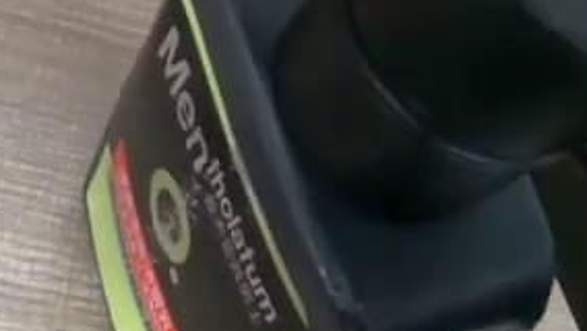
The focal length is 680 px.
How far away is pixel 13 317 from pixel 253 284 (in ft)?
0.277

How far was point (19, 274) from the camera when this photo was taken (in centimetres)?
14.8

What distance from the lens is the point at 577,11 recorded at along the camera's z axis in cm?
5.3

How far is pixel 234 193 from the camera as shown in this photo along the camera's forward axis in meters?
0.082

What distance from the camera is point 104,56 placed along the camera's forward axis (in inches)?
7.10

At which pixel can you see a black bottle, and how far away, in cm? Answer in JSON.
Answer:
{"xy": [228, 255], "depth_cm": 8.8}

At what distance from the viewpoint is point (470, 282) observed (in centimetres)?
8.2

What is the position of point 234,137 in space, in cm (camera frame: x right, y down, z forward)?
(-0.7, -0.3, 8.0)

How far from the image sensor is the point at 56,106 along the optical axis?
16.8cm

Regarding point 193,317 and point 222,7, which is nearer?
point 222,7

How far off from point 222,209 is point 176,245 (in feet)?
0.057

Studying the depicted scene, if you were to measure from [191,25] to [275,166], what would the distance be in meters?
0.022

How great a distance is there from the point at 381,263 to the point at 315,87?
0.072 feet

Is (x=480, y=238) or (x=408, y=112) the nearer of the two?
(x=408, y=112)

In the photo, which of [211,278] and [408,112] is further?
[211,278]

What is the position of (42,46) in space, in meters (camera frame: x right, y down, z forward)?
(-0.068, -0.032, 0.173)

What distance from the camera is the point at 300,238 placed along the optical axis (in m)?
0.075

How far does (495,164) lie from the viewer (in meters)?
0.068
